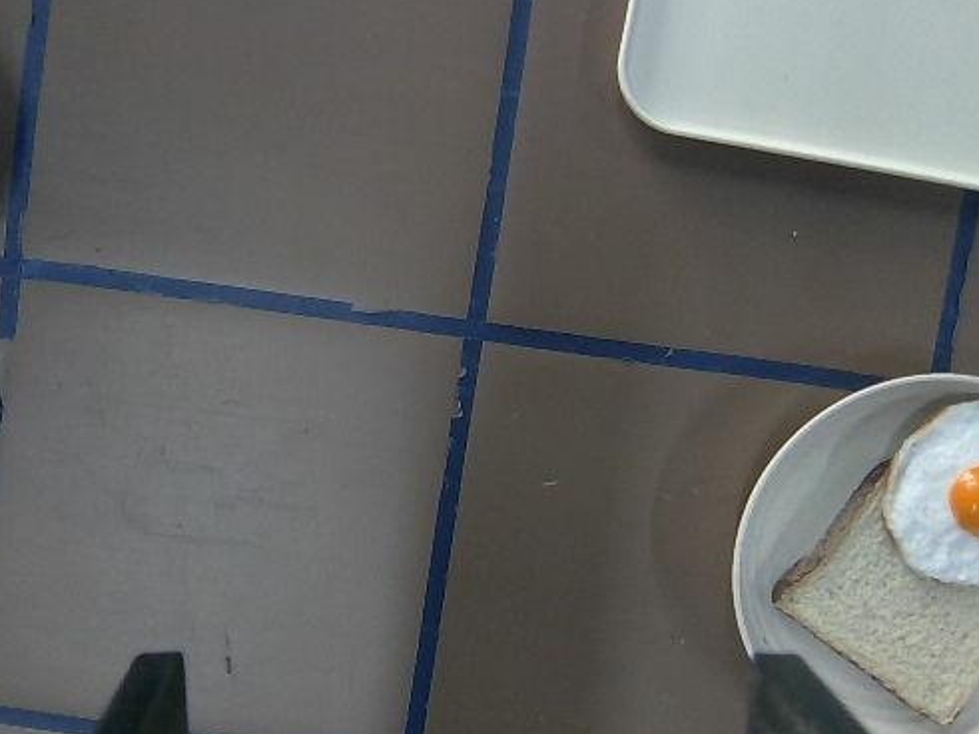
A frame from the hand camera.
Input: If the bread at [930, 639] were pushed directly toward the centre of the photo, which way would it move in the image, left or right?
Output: left
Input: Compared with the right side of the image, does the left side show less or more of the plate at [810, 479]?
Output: less
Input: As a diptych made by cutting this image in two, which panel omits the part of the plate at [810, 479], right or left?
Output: left
